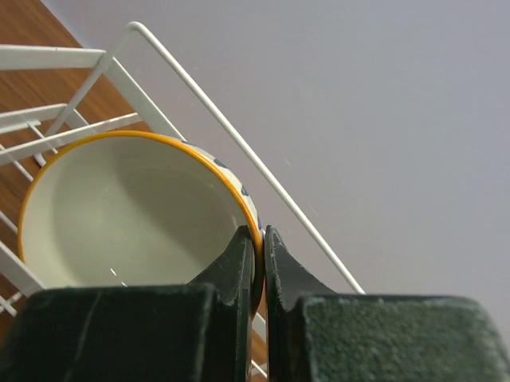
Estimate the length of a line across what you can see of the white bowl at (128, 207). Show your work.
Real span ≈ 10.0 cm
Opposite edges: (23, 205), (258, 219)
Apparent span = √((258 - 23)² + (219 - 205)²) = 235 px
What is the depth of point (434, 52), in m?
0.291
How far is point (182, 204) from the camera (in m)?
0.150
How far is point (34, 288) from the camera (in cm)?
14.1
